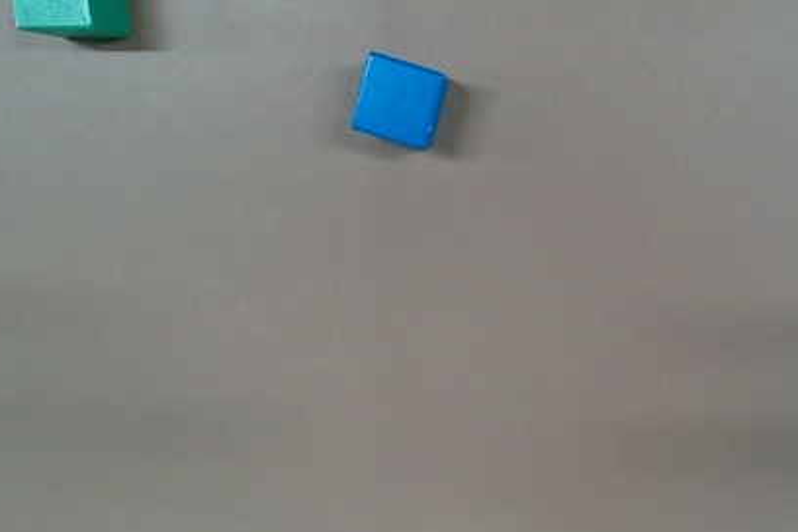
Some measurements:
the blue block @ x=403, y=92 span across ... 2.0 in
